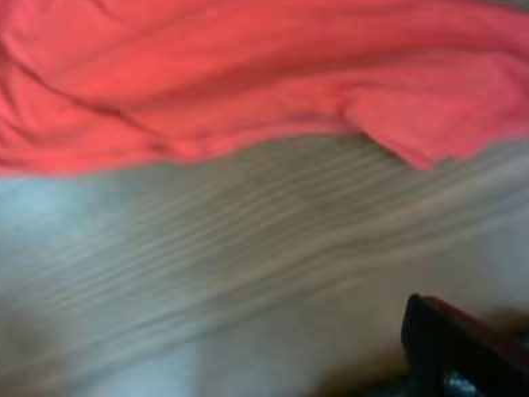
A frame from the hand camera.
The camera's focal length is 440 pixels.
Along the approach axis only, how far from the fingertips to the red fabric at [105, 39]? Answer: Approx. 323 mm.
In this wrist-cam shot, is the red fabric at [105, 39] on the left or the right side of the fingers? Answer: Left.
